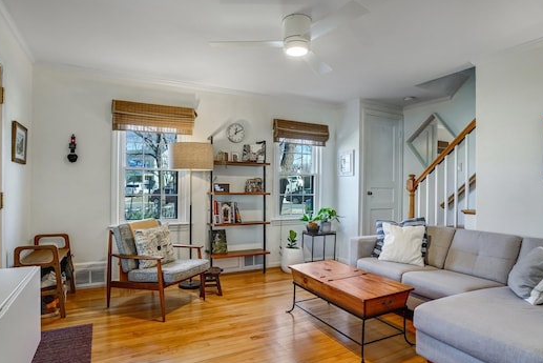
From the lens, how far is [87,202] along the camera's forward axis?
3842mm

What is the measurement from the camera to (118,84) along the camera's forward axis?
4.00 meters

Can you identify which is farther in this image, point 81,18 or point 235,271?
point 235,271

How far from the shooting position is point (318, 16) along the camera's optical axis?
2573 mm

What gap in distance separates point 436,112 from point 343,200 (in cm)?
190

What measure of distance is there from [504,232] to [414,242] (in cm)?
86

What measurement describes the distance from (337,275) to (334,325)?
44 cm

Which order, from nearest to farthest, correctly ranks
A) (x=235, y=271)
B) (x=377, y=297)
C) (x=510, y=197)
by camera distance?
(x=377, y=297) < (x=510, y=197) < (x=235, y=271)

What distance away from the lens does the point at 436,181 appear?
12.5 ft

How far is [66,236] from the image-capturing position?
3.66m

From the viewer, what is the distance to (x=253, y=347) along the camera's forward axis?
98.6 inches

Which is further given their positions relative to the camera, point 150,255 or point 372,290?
point 150,255

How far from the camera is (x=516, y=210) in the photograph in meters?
3.15

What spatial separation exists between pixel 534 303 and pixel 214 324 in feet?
7.77

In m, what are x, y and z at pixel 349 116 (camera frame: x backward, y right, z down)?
(-5.19, 1.21, -1.01)

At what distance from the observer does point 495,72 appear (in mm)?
3326

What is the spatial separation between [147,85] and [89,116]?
766 millimetres

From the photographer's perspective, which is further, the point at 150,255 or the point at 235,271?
the point at 235,271

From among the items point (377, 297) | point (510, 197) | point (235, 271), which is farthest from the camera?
point (235, 271)

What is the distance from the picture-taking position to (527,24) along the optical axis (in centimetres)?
272

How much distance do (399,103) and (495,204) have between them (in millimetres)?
2417

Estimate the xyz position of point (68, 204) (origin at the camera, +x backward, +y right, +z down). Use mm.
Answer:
(-3759, -2300, 264)

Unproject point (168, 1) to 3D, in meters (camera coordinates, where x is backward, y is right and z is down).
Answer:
(-2.40, -0.74, -1.28)
